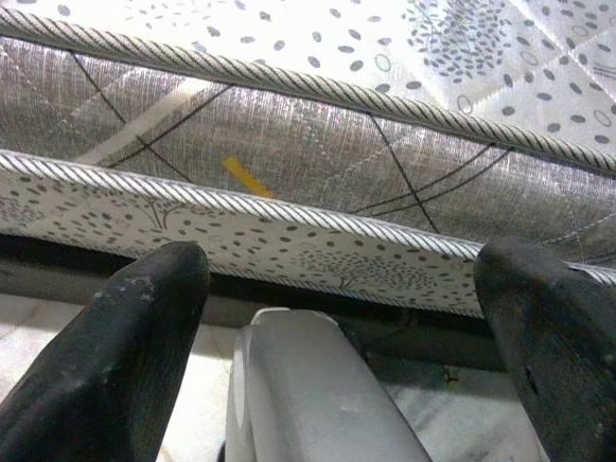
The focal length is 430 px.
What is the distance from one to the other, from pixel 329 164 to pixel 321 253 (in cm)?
8.8

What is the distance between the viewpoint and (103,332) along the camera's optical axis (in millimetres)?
61

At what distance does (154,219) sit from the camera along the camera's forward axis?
10.77 inches

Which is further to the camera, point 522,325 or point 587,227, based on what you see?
point 587,227

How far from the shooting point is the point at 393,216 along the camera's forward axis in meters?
0.24

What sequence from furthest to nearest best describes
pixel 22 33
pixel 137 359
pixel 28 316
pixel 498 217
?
pixel 28 316
pixel 498 217
pixel 22 33
pixel 137 359

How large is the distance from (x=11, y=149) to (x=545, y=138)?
268 millimetres

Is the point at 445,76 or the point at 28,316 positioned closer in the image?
the point at 445,76

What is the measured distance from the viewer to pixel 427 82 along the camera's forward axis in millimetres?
206

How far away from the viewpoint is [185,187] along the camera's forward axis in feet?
0.76

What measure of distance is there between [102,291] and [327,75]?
0.495 ft

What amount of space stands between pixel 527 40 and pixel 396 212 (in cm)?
11.9

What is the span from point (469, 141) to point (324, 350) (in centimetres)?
12.6

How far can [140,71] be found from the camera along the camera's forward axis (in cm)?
18.9

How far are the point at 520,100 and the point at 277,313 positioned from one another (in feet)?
0.59

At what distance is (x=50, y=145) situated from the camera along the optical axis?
0.22m

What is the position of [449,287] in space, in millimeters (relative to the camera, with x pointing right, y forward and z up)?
(103, 313, -42)

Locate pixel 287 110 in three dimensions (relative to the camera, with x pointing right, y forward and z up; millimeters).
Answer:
(-9, 197, 55)

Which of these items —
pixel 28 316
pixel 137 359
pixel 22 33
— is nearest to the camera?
pixel 137 359

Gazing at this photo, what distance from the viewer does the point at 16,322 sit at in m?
0.52

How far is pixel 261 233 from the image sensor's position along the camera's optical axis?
268 mm

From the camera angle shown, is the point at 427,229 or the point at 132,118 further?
the point at 427,229

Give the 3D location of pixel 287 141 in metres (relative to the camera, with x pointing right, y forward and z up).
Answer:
(-0.010, 0.207, 0.043)
